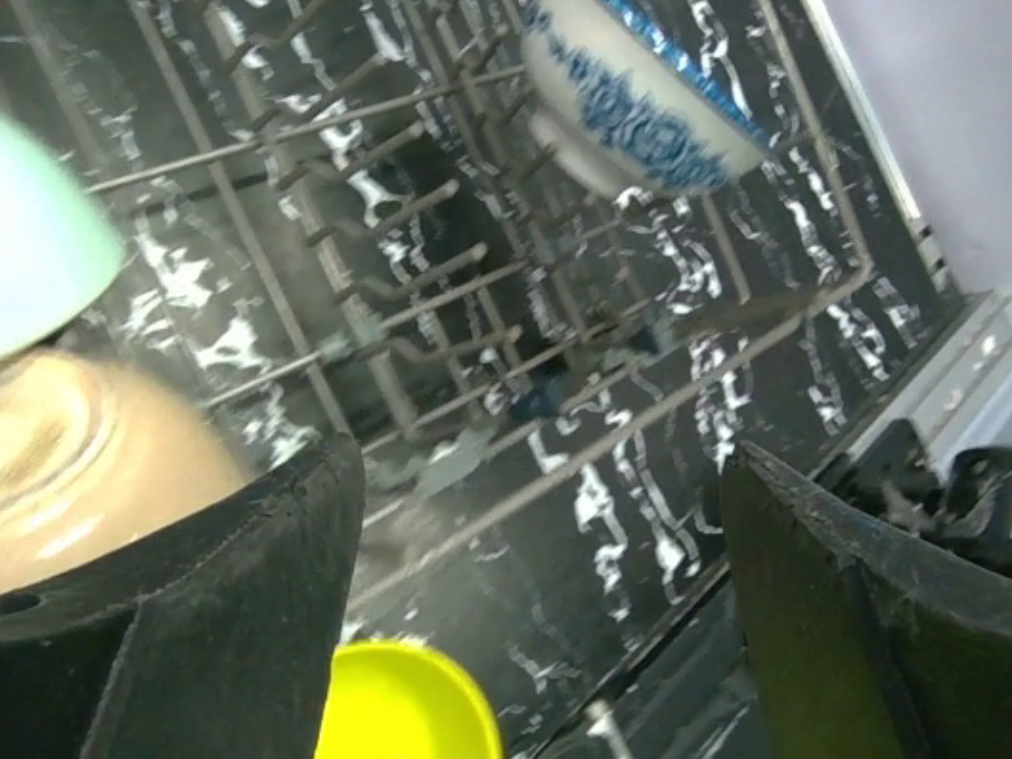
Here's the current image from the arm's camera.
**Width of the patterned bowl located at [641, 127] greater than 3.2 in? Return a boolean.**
False

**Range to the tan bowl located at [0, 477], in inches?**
~7 in

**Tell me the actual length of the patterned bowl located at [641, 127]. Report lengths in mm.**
~90 mm

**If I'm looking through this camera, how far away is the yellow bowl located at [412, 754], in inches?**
~14 in

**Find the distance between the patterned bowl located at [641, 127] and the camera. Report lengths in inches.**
~11 in

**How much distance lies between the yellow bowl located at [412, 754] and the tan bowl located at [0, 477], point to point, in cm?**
~23 cm

